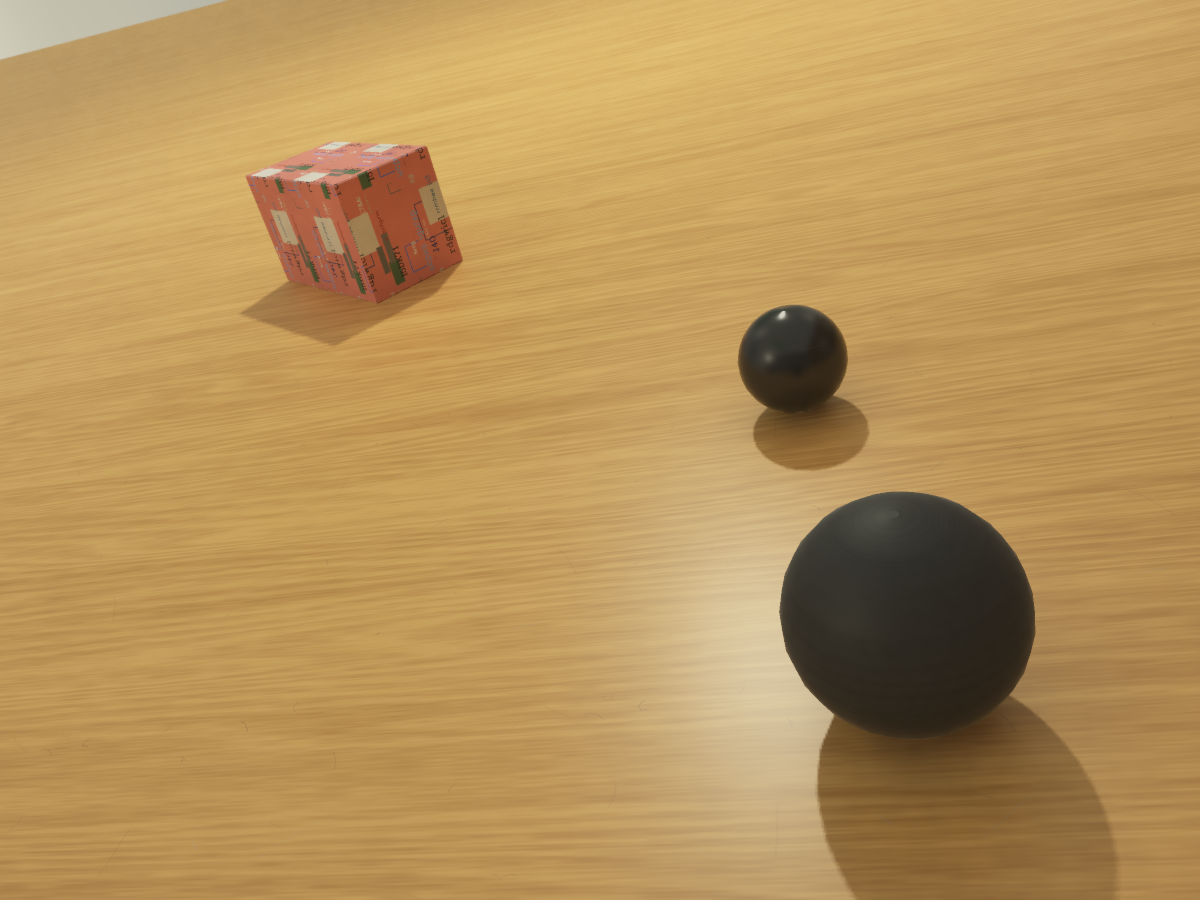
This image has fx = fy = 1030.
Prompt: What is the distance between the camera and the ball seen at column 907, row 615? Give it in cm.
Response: It's 21.3 centimeters away.

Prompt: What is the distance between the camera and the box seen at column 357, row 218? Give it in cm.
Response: It's 58.1 centimeters away.

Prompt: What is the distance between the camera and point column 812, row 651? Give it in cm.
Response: It's 22.7 centimeters away.

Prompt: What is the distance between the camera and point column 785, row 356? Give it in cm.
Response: It's 36.1 centimeters away.

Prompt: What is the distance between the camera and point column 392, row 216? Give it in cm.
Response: It's 59.6 centimeters away.

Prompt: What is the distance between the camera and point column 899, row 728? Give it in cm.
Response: It's 22.4 centimeters away.

